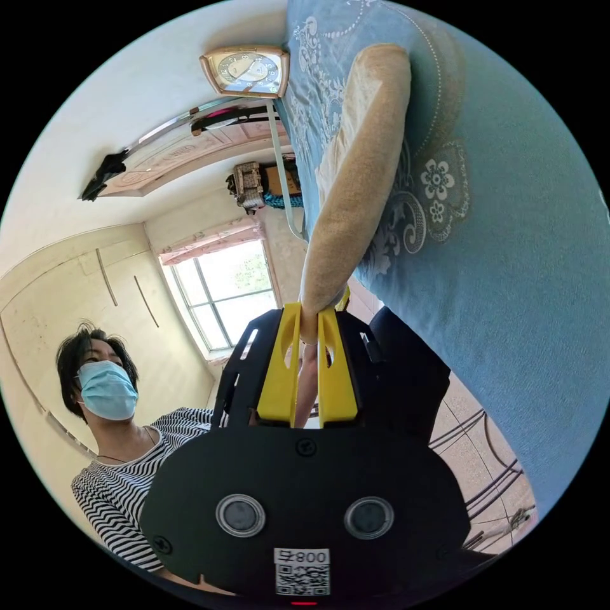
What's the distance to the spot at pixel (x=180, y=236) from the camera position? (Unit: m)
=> 2.45 m
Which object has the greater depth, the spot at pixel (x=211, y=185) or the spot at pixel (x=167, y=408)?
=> the spot at pixel (x=167, y=408)
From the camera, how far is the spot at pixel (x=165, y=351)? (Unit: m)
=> 2.57 m
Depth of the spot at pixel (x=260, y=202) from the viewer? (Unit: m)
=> 1.89 m
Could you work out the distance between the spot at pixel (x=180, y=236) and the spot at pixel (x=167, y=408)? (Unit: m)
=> 2.91 m
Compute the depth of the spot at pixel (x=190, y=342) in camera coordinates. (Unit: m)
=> 3.36 m
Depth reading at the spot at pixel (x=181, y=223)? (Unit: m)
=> 2.35 m
